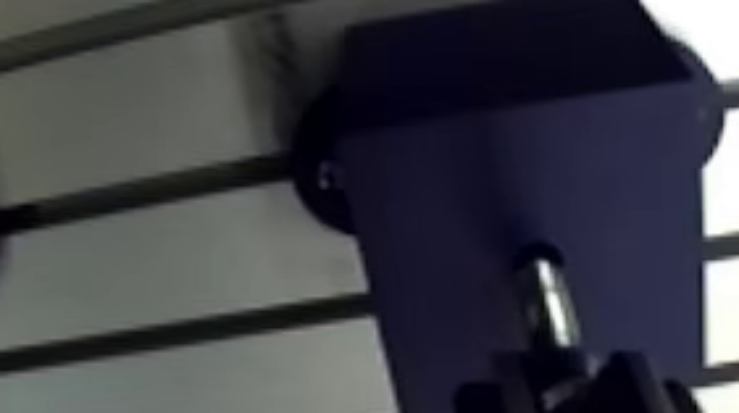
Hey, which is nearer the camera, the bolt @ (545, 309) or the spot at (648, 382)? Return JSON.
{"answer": "spot at (648, 382)"}

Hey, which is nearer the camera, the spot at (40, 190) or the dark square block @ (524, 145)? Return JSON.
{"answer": "dark square block @ (524, 145)"}

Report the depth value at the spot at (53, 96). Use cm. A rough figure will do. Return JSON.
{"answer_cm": 27}

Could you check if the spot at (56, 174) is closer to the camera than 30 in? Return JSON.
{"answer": true}

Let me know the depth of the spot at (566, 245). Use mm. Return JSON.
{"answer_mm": 213}

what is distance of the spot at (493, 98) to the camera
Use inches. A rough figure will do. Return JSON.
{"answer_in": 8}

